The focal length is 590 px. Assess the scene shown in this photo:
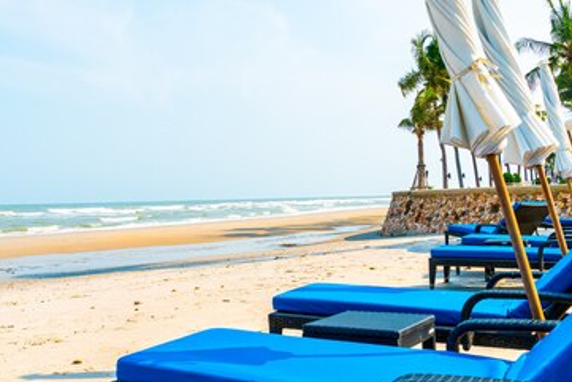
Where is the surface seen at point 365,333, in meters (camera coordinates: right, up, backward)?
(0.37, -0.66, -2.75)

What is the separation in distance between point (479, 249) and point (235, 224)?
29318mm

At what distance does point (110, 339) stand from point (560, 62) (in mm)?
31892

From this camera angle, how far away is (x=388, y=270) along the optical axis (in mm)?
8893

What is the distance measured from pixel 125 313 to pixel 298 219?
3257 cm

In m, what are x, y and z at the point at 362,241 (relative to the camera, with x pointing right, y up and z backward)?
(2.19, -1.45, -16.98)

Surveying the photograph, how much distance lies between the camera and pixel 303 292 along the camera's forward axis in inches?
157

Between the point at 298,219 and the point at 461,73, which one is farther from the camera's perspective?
the point at 298,219

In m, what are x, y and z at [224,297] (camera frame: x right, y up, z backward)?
(-0.75, -1.28, -7.22)

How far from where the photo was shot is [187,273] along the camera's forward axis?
10760 mm

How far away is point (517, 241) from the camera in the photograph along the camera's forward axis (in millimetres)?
2802

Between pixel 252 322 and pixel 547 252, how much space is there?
298 centimetres

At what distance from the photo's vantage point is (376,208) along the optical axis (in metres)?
57.9

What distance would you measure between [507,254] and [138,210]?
60698 millimetres

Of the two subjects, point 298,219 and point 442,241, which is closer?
point 442,241

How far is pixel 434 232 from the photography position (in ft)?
58.2

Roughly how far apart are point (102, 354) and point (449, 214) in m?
14.2

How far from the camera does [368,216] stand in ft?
135

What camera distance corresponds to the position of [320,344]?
256 centimetres

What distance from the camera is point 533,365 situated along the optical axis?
1.83 metres

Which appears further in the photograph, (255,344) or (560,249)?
(560,249)

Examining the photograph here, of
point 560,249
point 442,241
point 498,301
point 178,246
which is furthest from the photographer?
point 178,246

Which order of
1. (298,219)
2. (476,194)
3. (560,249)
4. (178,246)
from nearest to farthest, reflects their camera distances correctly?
(560,249), (476,194), (178,246), (298,219)
